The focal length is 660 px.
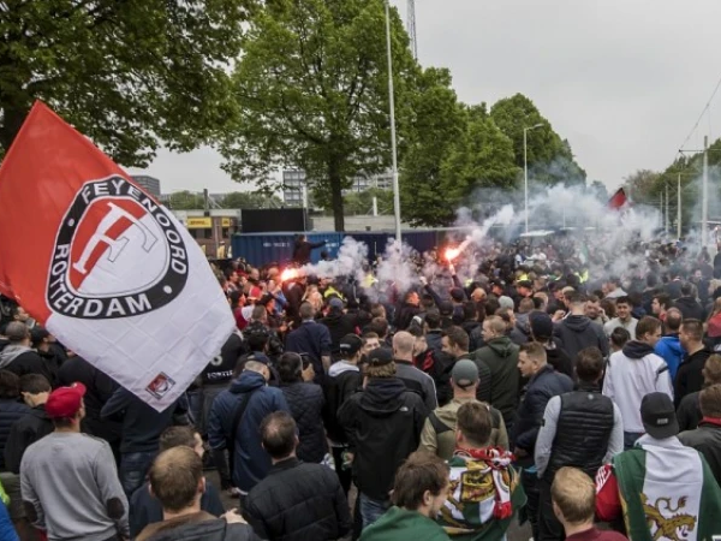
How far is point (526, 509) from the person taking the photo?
17.2ft

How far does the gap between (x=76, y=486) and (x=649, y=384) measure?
13.7ft

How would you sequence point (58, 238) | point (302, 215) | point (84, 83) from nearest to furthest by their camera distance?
point (58, 238) → point (84, 83) → point (302, 215)

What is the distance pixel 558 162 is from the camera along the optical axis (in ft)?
220

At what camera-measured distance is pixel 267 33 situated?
2663 centimetres

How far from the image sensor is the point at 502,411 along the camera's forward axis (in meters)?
5.76

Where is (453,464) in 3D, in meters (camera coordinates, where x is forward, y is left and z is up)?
(3.50, -0.50, -1.04)

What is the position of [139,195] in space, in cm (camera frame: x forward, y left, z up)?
(503, 164, 56)

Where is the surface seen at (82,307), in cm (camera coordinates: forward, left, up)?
(462, 189, -25)

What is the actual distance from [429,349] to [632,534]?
3.68m

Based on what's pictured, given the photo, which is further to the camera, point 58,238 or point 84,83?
point 84,83

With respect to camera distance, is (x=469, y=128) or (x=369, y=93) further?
(x=469, y=128)

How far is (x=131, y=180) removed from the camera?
5.21 meters

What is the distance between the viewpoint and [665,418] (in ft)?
11.5

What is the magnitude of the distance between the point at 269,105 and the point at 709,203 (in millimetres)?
55107

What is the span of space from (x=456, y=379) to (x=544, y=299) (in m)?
5.74

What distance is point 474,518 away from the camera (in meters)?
3.50

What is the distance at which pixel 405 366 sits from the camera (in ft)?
18.0

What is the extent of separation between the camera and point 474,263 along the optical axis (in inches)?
944

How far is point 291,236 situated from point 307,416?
24572 millimetres

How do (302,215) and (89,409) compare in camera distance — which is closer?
(89,409)

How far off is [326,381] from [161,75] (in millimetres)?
10447

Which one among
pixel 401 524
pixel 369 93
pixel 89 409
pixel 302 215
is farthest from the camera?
pixel 302 215
